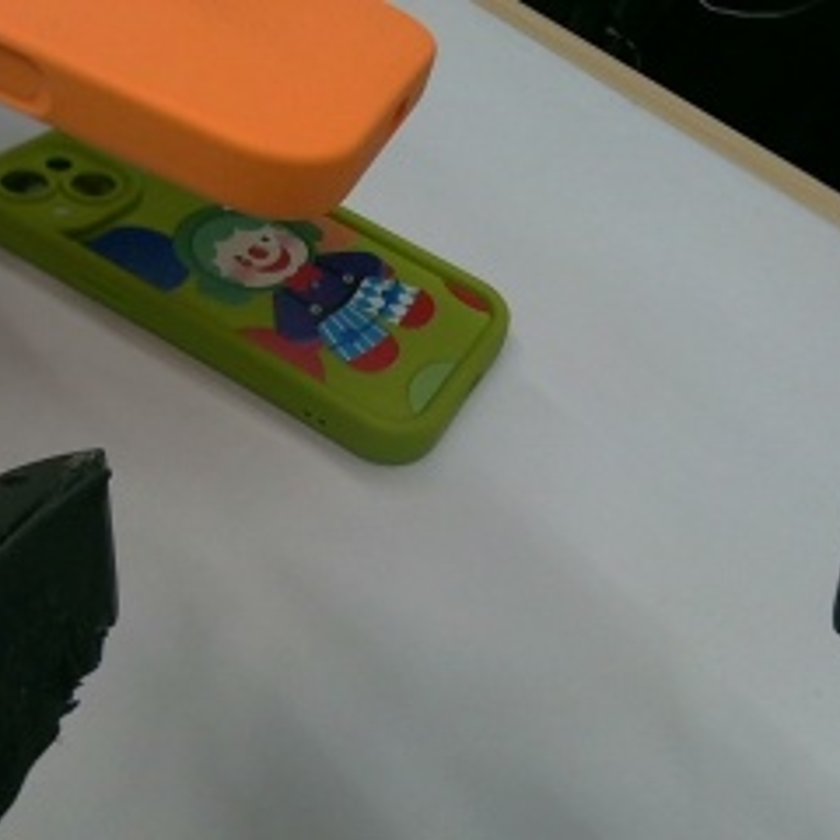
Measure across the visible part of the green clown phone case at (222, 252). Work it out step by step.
Physical size ≈ 15.1 cm
Edge pixels: (29, 140), (467, 396)
Size in the image = √((467 − 29)² + (396 − 140)²) = 507 px
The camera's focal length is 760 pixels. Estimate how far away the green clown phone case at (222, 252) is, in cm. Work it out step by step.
Distance = focal length × physical size / size in the image = 760 × 15.1 / 507 = 22.6 cm
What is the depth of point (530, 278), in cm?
26.7
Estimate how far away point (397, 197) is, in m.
0.279
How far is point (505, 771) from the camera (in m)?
0.155
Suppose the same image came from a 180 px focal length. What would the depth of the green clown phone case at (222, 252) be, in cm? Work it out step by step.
Distance = focal length × physical size / size in the image = 180 × 15.1 / 507 = 5.4 cm
